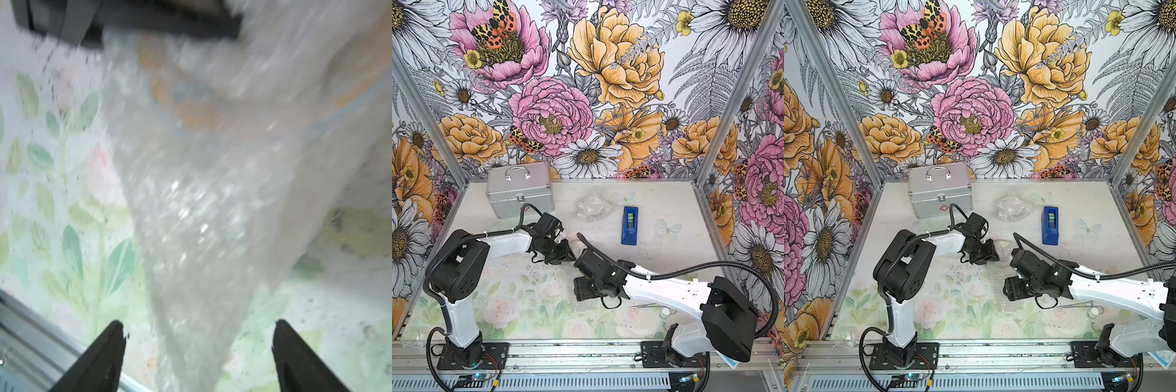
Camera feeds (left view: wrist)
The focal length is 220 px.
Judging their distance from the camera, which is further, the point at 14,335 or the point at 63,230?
the point at 14,335

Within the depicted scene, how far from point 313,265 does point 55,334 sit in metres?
0.251

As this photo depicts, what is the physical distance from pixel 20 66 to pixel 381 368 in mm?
349

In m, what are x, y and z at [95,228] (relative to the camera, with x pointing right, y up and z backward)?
(-0.088, -0.027, -0.193)

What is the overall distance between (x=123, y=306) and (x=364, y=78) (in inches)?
9.01

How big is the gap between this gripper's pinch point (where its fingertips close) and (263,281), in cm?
7.3

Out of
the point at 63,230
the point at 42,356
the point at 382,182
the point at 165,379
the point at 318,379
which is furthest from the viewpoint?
the point at 42,356

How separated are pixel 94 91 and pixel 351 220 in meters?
0.203

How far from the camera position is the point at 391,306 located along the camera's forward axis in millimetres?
128

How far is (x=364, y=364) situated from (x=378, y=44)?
0.177 meters

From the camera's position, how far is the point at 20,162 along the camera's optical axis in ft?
0.697

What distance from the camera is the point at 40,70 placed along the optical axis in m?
0.194

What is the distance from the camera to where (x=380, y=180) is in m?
0.124

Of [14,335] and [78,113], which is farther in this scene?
[14,335]

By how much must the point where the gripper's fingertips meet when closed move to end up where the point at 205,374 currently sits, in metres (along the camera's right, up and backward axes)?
(0.006, -0.080, -0.078)

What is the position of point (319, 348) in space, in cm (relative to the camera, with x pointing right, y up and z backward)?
(8.2, -9.5, -14.3)

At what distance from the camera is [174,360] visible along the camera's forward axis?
0.587ft

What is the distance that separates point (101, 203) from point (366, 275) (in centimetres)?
19.5

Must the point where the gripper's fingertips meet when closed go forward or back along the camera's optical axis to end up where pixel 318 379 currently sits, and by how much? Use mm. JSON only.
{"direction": "back", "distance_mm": 32}

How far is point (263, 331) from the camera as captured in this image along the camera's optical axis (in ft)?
0.502

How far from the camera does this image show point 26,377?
244 mm

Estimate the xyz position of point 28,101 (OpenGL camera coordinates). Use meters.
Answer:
(-0.150, 0.078, -0.202)

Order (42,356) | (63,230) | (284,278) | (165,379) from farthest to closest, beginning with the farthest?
1. (42,356)
2. (63,230)
3. (165,379)
4. (284,278)

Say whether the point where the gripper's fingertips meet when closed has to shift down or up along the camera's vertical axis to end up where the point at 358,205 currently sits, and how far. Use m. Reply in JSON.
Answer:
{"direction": "up", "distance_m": 0.048}

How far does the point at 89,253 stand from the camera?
198mm

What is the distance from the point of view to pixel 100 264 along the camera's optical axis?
19.5cm
